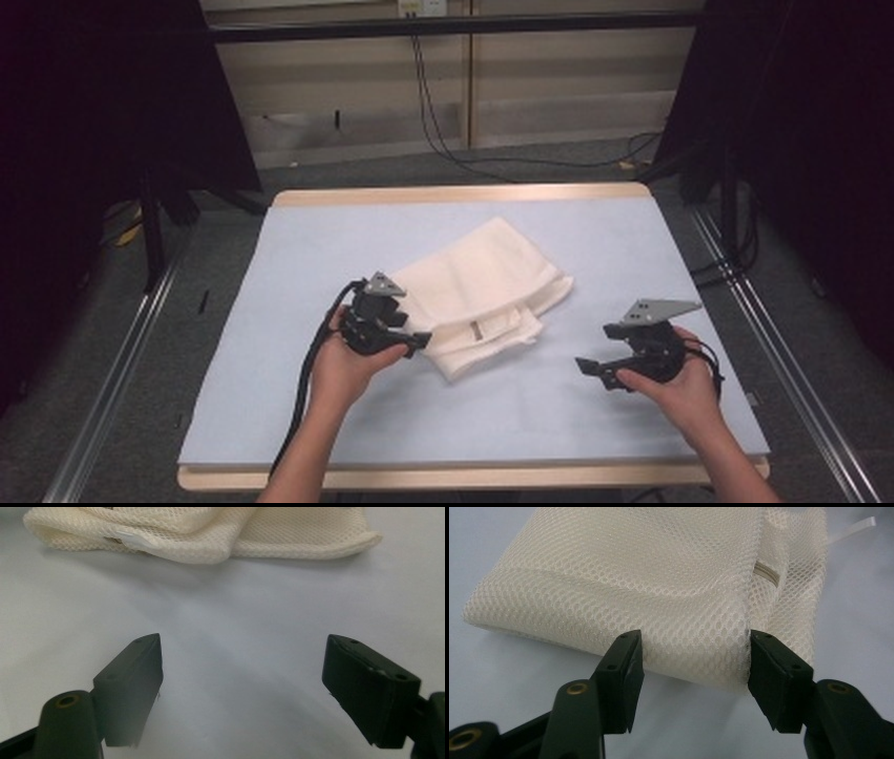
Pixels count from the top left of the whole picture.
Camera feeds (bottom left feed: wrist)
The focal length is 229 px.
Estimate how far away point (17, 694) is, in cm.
13.9
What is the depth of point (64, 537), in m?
0.195
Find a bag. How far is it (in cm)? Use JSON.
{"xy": [210, 533], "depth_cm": 16.9}
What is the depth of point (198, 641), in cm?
14.9
